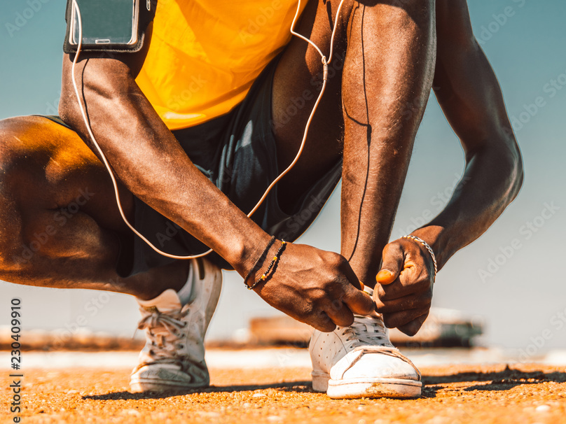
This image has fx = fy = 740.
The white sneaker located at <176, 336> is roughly 3.6 inches across.
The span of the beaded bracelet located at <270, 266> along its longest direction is 2.2 inches.
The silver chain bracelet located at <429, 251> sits 32.4 inches from the camera.
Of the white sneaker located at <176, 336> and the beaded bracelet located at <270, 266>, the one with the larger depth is the white sneaker.
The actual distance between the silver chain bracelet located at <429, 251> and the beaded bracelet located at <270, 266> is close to 7.4 inches.
